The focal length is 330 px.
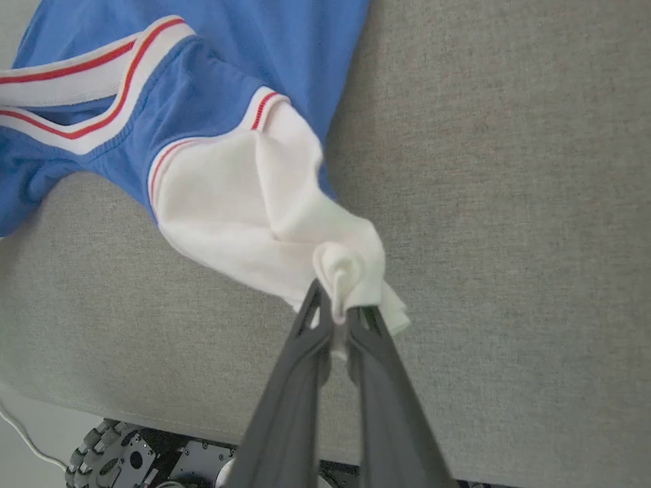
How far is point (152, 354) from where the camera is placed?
21.6 centimetres

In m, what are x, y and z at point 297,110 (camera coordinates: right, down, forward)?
(-0.013, -0.061, 0.153)

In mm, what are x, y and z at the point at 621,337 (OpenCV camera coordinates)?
(118, 37, 125)

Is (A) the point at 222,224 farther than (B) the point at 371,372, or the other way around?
(A) the point at 222,224

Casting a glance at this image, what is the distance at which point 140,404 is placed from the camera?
0.224 metres

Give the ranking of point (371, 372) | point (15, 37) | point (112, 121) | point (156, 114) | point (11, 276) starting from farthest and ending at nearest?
point (15, 37), point (11, 276), point (112, 121), point (156, 114), point (371, 372)

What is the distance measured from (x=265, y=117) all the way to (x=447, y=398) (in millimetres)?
148

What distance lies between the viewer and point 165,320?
0.210 m

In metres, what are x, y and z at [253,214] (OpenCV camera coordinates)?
(-0.023, -0.009, 0.107)

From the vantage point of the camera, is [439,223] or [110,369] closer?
[439,223]

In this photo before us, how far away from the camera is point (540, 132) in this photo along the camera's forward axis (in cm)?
14.0

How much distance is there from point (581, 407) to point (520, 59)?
15.4cm

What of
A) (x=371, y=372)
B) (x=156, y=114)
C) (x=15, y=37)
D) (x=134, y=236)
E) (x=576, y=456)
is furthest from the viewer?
(x=15, y=37)

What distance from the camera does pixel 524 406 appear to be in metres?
0.139

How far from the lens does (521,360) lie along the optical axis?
139mm

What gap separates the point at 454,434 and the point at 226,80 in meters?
0.196

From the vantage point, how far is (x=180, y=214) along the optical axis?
0.112m

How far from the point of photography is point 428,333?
153 mm

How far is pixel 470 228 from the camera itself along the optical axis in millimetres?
148

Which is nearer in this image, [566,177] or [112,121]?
[566,177]

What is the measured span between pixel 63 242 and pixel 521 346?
30.2 centimetres

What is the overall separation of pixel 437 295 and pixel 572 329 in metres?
0.055

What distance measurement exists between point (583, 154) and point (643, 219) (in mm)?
34
